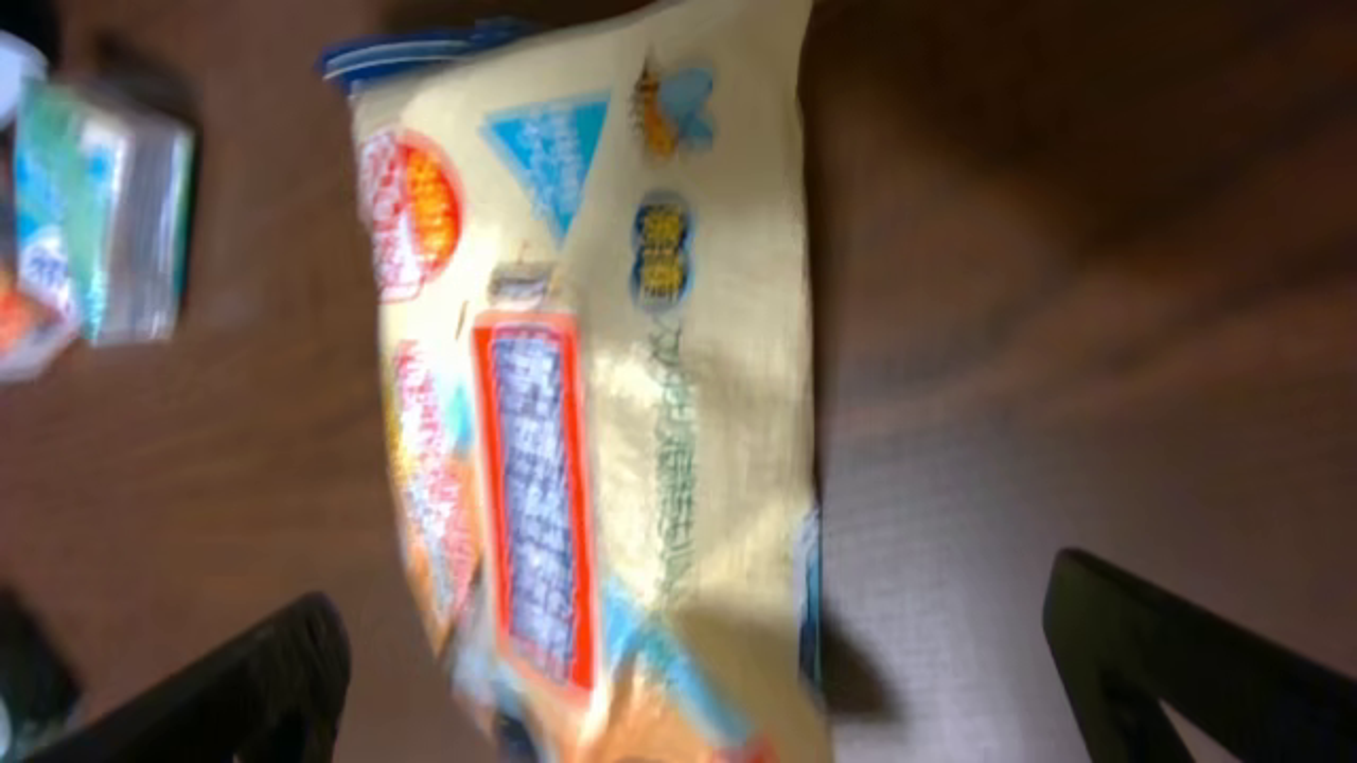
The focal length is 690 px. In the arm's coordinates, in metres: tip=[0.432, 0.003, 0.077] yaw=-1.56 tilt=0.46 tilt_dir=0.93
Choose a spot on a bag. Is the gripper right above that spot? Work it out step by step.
Bag: at (596, 403)
Going straight down, the gripper lands at: (792, 474)
Gap right in the picture ≈ -0.035 m
Gap up in the picture ≈ 0.021 m
Picture right, in the arm's axes = (cos(yaw), sin(yaw)) = (cos(-1.56), sin(-1.56)) = (0.011, -1.000)
Picture up, in the arm's axes = (-sin(yaw), cos(yaw)) = (1.000, 0.011)
Move = gap right × picture right + gap up × picture up = -0.035 × (0.011, -1.000) + 0.021 × (1.000, 0.011) = (0.021, 0.035) m
Target = tip + move = (0.432, 0.003) + (0.021, 0.035) = (0.453, 0.038) m
Length of the move = √(0.021² + 0.035²) = 0.041 m
Lined up (within 0.02 m)? 0.041 ≥ 0.02, so no
